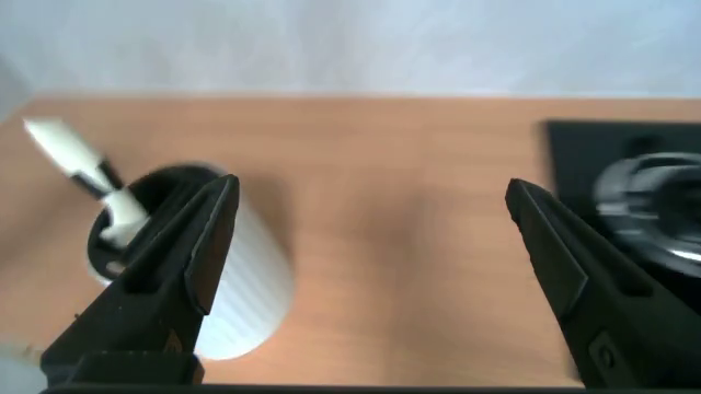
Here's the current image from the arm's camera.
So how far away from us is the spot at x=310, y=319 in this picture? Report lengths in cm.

48

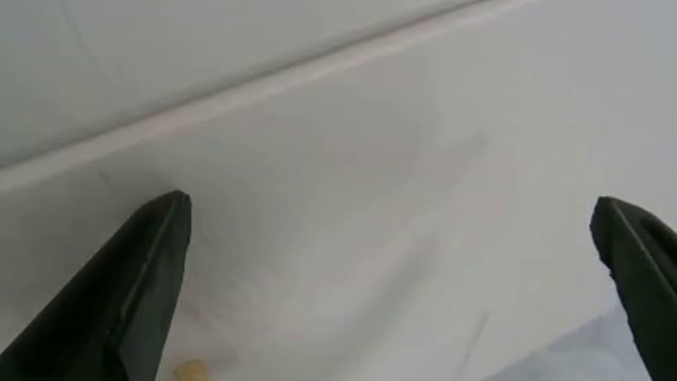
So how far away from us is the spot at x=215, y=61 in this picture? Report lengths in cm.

14

